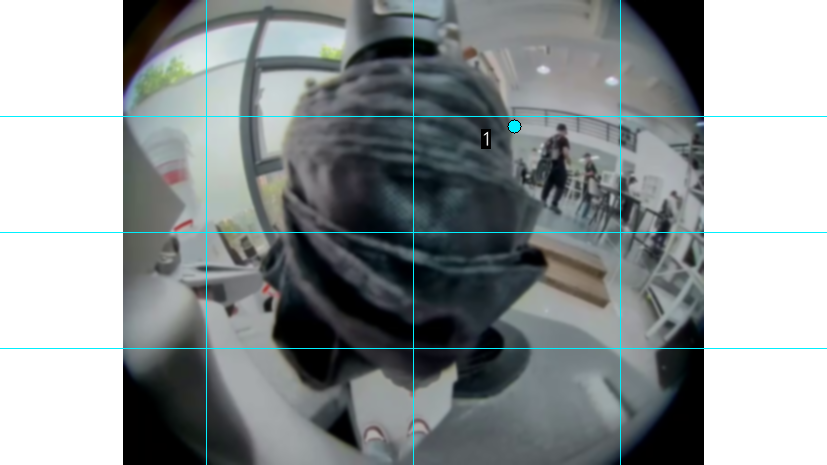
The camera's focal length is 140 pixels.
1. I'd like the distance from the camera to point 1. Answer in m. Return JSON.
{"answer_m": 4.11}
